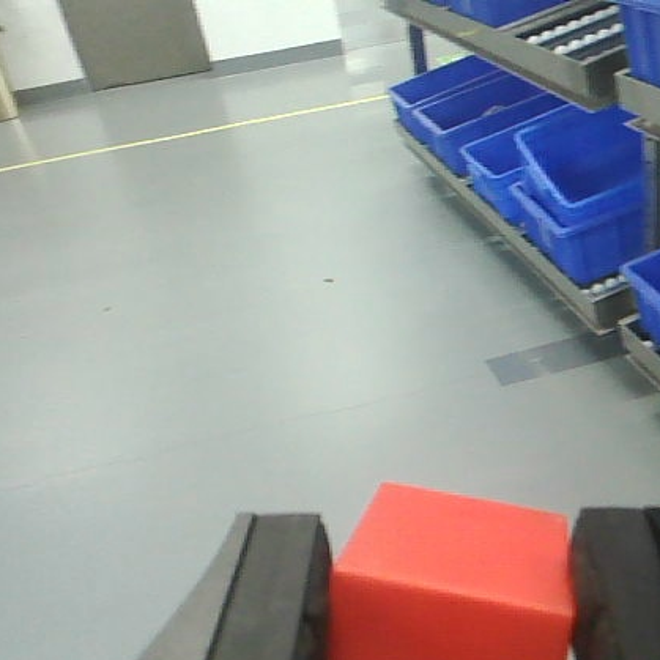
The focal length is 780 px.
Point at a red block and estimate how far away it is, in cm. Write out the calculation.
Position in the image: (454, 607)
Endpoints: (332, 618), (569, 633)
Size in the image = √((569 − 332)² + (633 − 618)²) = 237 px
Actual size ≈ 3.3 cm
Distance = focal length × actual size / size in the image = 780 × 3.3 / 237 = 10.9 cm
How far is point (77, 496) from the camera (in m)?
1.737
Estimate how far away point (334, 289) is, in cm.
245.1
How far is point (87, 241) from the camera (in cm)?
301.8
